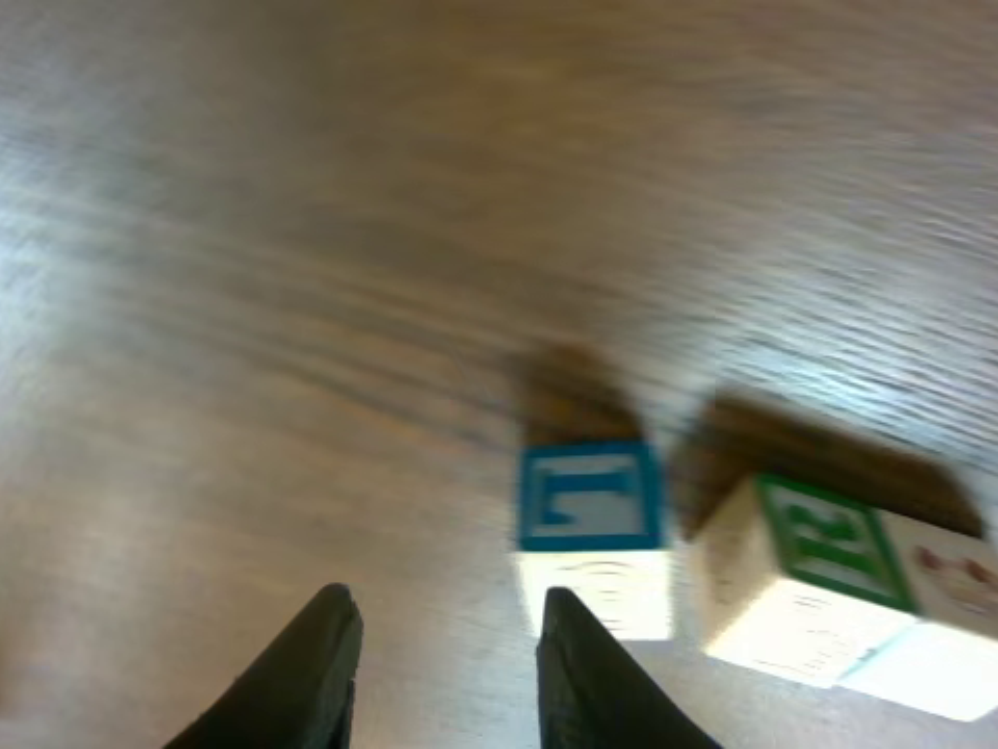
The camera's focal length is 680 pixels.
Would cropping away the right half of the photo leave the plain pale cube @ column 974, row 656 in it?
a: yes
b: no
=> b
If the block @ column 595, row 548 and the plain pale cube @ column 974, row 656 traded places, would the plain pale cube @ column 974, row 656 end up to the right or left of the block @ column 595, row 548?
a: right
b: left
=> b
